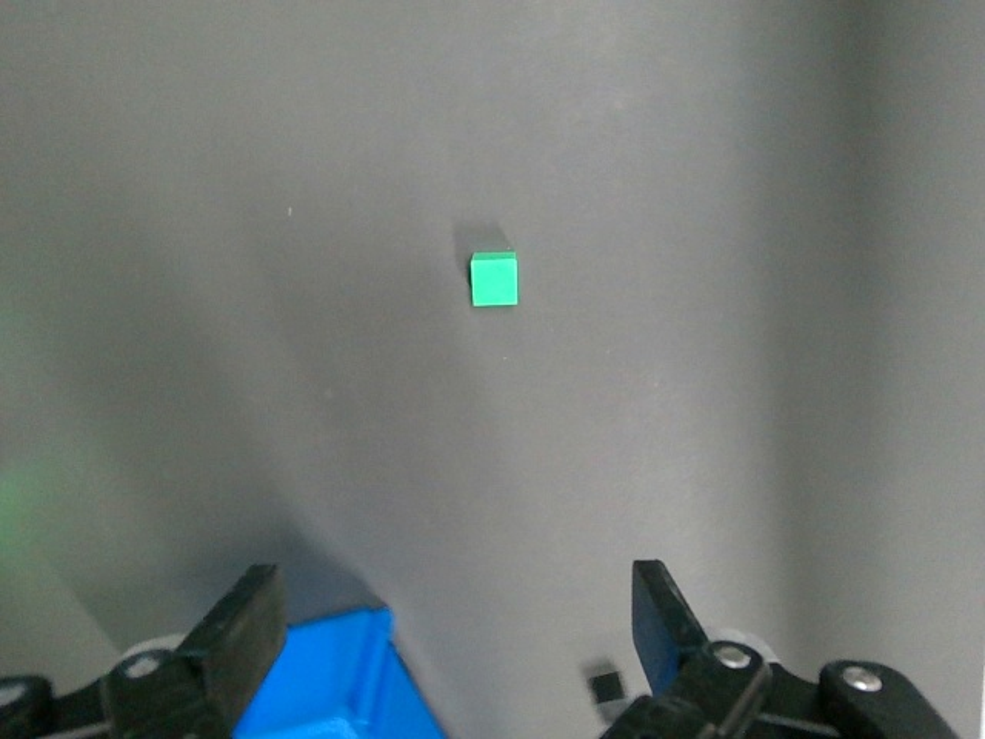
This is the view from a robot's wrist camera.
I'd like to know the vertical offset, gripper frame, from my fingers' line to the green cube at (494, 268).
A) 119 millimetres down B) 119 millimetres up
B
Estimate depth: the green cube at (494, 268).
A) 226 millimetres B) 466 millimetres
B
sideways move needed to align with the green cube at (494, 268)?
8 millimetres to the right
